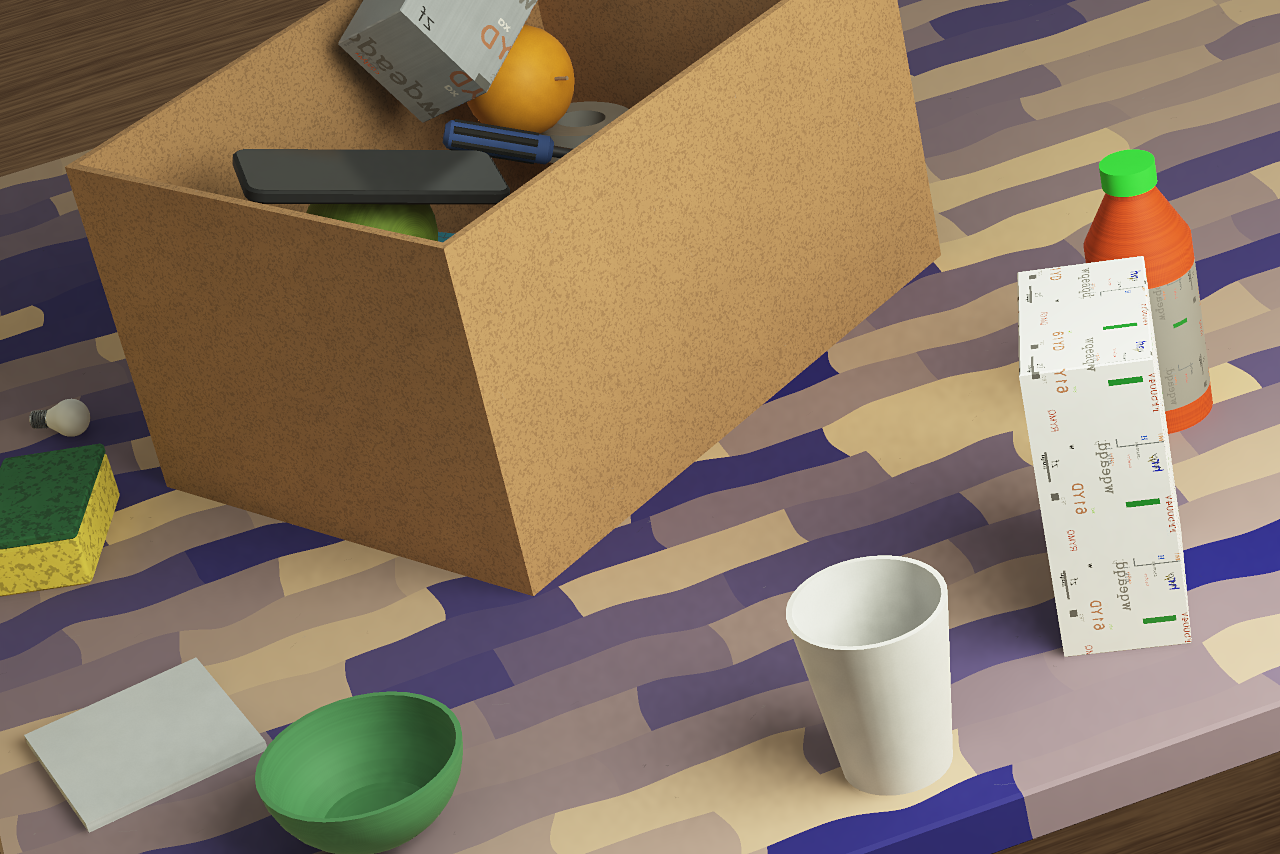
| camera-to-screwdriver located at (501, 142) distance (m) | 2.0 |
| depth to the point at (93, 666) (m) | 1.8 |
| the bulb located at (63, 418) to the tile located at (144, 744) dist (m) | 0.4 |
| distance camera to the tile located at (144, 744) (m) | 1.8 |
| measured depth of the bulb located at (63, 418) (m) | 2.1 |
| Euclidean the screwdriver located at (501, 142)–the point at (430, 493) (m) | 0.3 |
